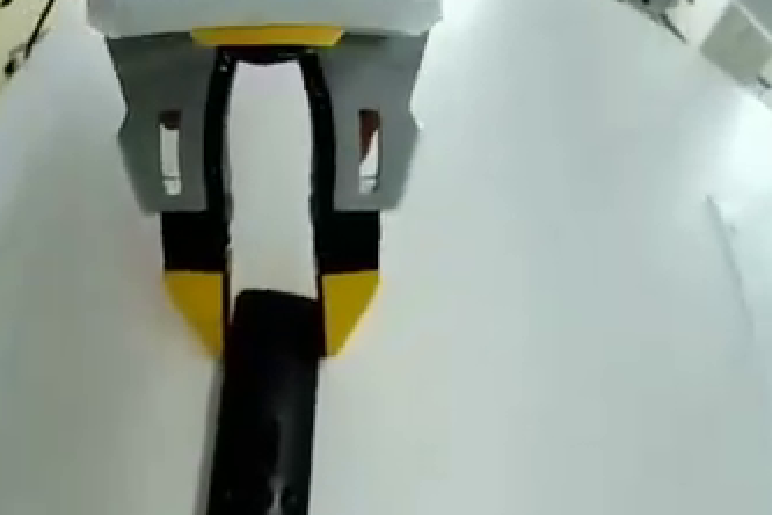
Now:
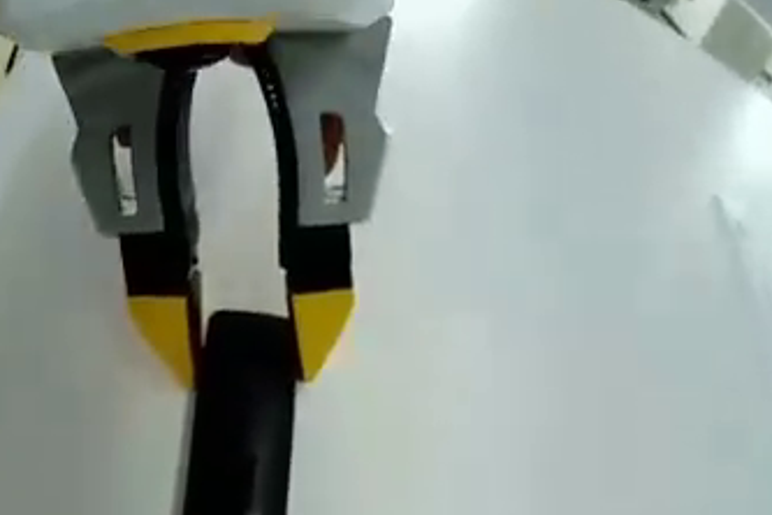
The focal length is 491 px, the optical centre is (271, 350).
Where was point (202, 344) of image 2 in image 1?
[230, 321]
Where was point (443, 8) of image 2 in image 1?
[455, 8]
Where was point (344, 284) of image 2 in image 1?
[371, 266]
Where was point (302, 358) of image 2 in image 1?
[327, 335]
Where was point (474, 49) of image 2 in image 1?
[484, 50]
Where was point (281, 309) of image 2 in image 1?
[309, 289]
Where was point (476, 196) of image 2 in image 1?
[488, 191]
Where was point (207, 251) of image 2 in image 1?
[238, 232]
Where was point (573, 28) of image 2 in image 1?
[579, 33]
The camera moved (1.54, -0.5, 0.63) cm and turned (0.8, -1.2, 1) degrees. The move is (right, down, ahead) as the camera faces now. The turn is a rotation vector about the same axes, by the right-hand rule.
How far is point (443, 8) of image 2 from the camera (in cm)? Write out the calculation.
Same point in image 1: (455, 8)
Lens distortion: too large to triangulate
Estimated depth ≈ 33.1 cm
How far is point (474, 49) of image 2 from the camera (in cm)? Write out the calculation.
Same point in image 1: (484, 50)
Lens distortion: too large to triangulate
Estimated depth ≈ 30.5 cm
